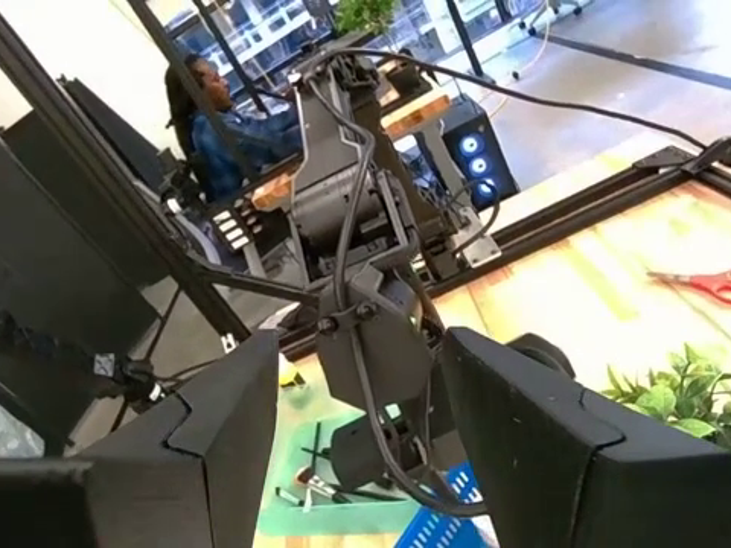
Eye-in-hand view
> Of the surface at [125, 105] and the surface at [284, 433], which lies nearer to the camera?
The surface at [284, 433].
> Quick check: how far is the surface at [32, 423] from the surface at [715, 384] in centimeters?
About 306.6 cm.
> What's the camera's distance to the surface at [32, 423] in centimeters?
About 252.7 cm.
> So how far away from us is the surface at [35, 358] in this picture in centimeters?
About 69.1 cm.
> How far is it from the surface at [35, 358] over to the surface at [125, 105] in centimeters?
About 352.9 cm.
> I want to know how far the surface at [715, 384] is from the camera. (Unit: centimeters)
About 34.4 cm.
